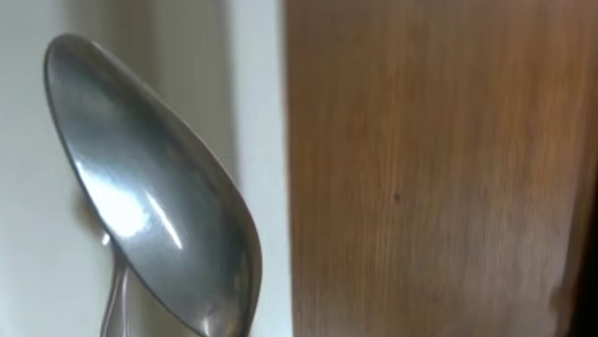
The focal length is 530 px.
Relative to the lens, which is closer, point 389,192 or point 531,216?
point 389,192

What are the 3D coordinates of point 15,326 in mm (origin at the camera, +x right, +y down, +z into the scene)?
(-99, 55, 170)

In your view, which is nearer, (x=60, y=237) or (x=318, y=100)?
(x=60, y=237)

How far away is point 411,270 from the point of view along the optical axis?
10.13 inches

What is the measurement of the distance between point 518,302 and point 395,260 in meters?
0.10

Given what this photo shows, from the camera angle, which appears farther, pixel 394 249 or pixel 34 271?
pixel 394 249

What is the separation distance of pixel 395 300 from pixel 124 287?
13.3 centimetres

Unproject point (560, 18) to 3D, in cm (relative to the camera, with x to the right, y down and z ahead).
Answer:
(12.4, -7.2, 26.6)

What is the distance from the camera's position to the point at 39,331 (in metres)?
0.17

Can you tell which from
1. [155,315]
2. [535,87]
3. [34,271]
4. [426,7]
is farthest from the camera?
[535,87]

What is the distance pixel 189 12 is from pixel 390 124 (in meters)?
0.11

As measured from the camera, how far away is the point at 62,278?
17.4 centimetres

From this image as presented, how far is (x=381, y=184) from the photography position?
0.778 ft

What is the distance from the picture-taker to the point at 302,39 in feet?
0.67

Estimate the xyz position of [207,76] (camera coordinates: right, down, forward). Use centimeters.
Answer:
(-2.9, -2.8, 16.2)

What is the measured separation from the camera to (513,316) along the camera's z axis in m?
0.30

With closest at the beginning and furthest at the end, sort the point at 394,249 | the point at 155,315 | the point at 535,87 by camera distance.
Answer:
the point at 155,315, the point at 394,249, the point at 535,87

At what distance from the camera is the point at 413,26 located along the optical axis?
227mm

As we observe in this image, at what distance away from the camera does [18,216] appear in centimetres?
16.4

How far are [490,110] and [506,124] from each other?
1.4cm

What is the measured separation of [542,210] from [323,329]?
139mm

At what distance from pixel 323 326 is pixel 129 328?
9.0cm

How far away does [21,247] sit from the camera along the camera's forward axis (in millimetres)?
166
